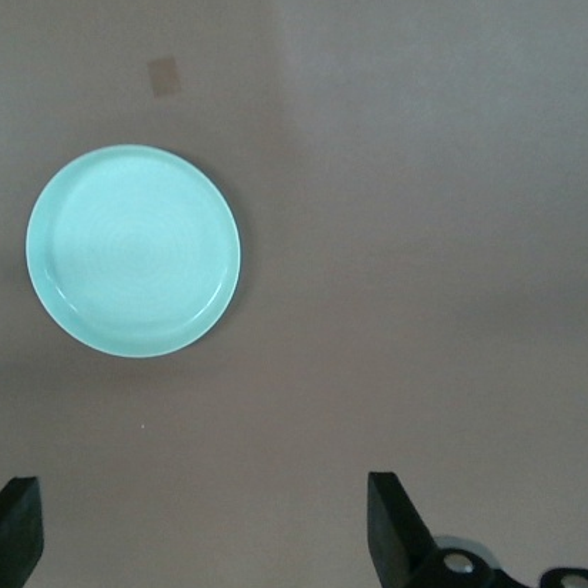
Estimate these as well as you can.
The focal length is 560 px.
Input: I'm trying to aim at the plate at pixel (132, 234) — tell me the sideways and up/down shift. Measure in millimeters.
Output: left by 88 mm, up by 70 mm
Input: Question for the scene: gripper goes 140 mm ahead in its facing direction — is the plate still beyond it? Answer yes or no.
Output: yes
